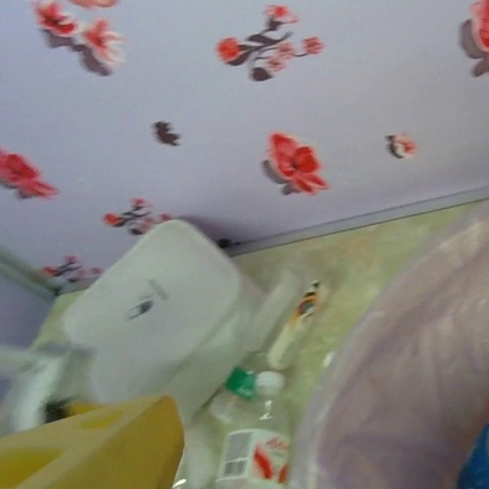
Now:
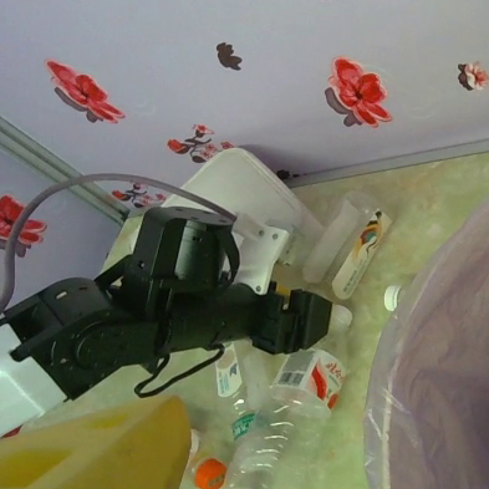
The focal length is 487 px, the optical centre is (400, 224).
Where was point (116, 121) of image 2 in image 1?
[49, 197]
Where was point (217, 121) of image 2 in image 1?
[155, 194]
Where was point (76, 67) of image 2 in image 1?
[7, 147]
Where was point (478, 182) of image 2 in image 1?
[412, 243]
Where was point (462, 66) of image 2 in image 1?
[390, 137]
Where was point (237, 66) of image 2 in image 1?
[174, 142]
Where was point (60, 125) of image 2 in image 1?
out of view
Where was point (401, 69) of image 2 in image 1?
[334, 141]
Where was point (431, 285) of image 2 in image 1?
[350, 356]
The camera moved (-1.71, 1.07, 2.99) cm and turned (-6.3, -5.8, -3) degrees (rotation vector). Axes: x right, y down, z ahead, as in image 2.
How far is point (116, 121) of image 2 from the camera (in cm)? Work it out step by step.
Match in image 1: (49, 197)
Lens distortion: too large to triangulate
Depth ~ 76.0 cm
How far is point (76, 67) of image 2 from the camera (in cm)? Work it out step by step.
Match in image 1: (7, 147)
Lens distortion: too large to triangulate
Depth ~ 67.9 cm
